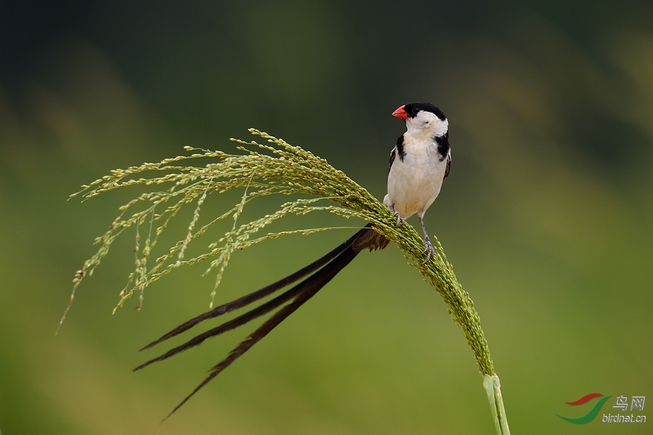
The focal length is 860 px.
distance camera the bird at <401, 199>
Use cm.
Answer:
~52.5 centimeters
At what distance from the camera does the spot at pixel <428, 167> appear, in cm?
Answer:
~50.9 centimeters
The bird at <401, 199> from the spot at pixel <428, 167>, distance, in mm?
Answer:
~28 millimeters
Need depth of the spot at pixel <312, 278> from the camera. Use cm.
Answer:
~41.6 centimeters
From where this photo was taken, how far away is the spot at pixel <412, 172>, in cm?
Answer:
~50.9 centimeters
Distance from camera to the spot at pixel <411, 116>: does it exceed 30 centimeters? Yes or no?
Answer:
yes
